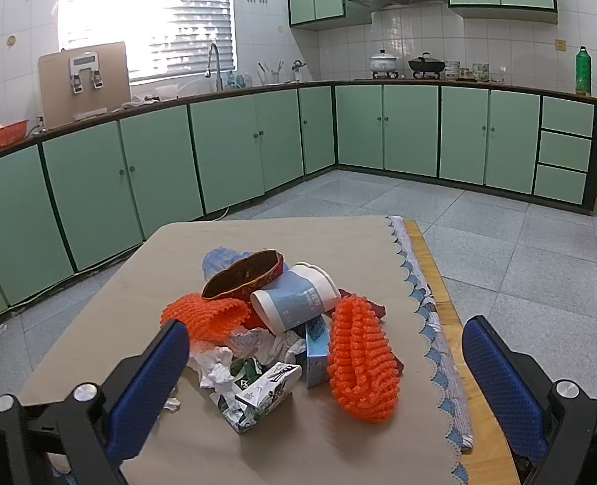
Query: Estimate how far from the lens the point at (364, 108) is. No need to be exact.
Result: 246 centimeters
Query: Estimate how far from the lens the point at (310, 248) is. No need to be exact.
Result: 59 centimeters
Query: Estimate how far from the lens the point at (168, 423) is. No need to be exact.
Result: 29 centimeters
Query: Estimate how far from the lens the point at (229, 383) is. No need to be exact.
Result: 29 centimeters
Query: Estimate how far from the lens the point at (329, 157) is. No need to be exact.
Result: 278 centimeters
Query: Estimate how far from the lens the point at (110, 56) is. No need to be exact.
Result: 146 centimeters
